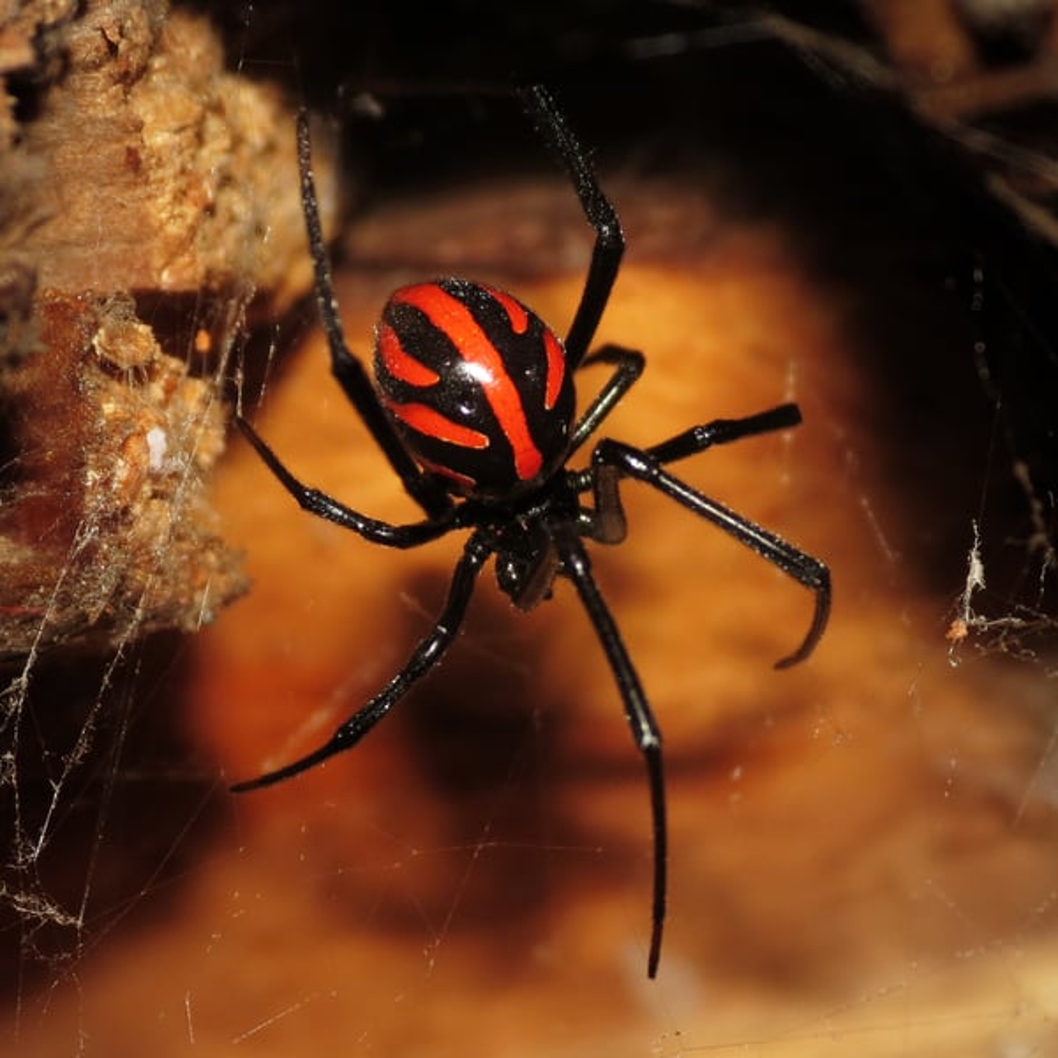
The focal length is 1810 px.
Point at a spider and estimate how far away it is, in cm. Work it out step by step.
Location: (515, 459)
Opposite edges: (304, 113), (656, 967)
Size in the image = √((656 − 304)² + (967 − 113)²) = 924 px
Real size ≈ 3.9 cm
Distance = focal length × real size / size in the image = 1810 × 3.9 / 924 = 7.6 cm
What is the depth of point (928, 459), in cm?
8.3
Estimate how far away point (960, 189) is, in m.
0.089
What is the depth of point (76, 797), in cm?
7.6
